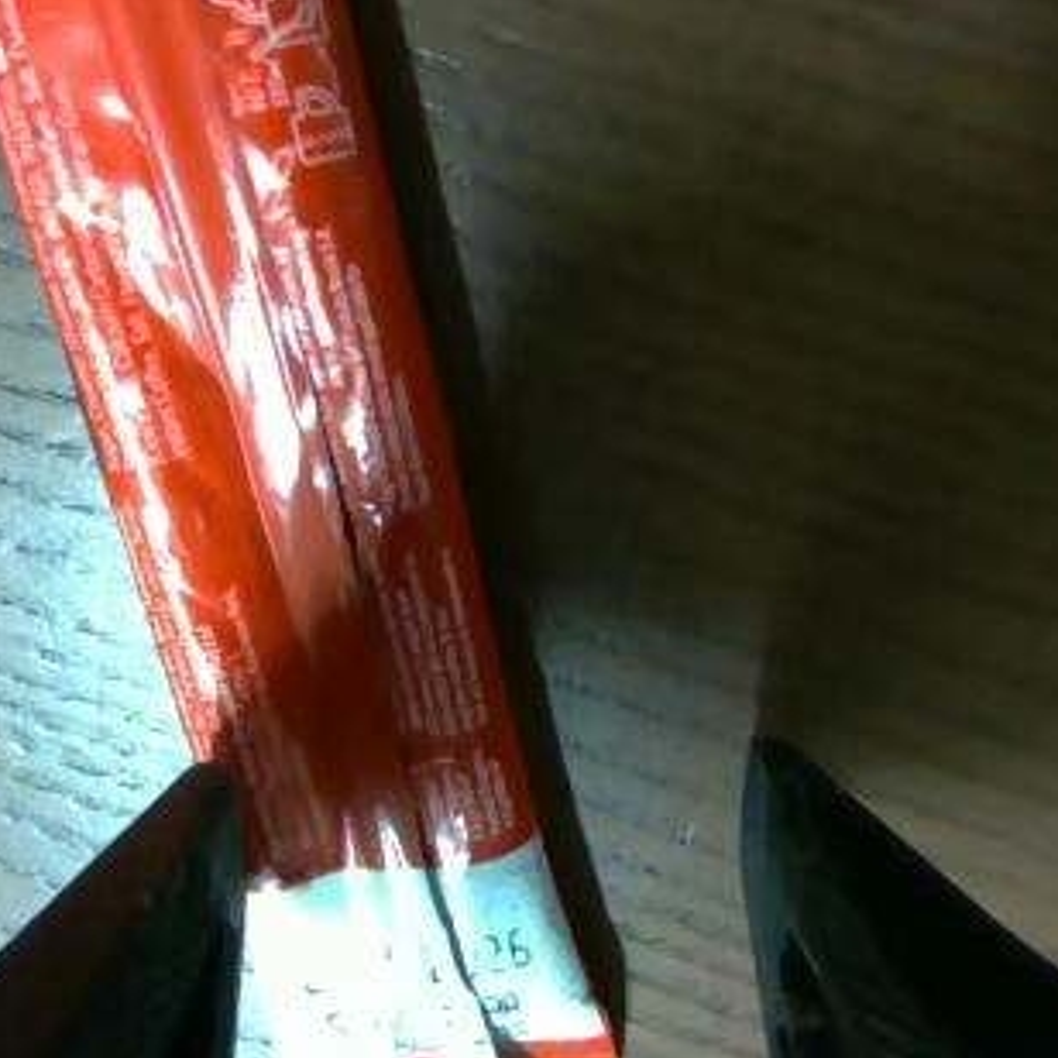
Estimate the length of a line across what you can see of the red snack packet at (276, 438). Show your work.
Real size ~ 2.8 cm
Edge pixels: (112, 490), (437, 389)
Size in the image = sqrt((437 - 112)**2 + (490 - 389)**2) = 340 px
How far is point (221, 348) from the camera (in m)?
0.087
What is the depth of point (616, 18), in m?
0.086
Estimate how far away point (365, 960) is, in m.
0.100
